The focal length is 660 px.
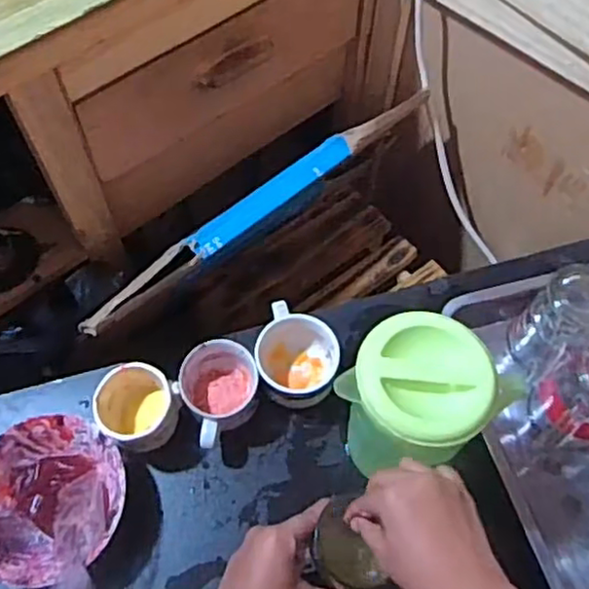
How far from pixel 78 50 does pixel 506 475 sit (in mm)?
587

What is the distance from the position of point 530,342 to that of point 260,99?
491 millimetres

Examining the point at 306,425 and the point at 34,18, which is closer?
the point at 34,18

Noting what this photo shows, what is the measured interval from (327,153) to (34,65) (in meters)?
0.361

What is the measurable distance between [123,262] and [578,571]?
0.650m

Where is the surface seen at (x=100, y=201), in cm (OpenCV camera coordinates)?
(-24.7, -11.9, 81.4)

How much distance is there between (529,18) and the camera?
71.9cm

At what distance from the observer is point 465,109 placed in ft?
2.953

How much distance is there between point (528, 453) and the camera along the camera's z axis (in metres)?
0.729

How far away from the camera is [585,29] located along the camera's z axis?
673 millimetres

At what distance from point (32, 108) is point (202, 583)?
49.8 cm

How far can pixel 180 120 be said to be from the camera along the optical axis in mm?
826

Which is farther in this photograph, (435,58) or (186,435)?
(435,58)

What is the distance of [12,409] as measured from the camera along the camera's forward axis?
0.726 metres

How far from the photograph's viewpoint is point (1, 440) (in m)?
0.665

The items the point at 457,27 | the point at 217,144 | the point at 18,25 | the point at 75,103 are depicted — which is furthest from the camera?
the point at 217,144

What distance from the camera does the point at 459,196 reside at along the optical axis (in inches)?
38.39

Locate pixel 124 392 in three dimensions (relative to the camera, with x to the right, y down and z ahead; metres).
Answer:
(-0.181, 0.101, 0.691)

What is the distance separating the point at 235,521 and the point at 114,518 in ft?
0.408

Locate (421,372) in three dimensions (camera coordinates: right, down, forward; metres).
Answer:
(0.097, 0.060, 0.537)

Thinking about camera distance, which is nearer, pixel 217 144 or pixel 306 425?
pixel 306 425

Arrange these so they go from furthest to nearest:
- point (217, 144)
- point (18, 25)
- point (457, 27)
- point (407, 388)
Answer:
point (217, 144) → point (457, 27) → point (18, 25) → point (407, 388)

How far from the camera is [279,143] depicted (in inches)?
42.97
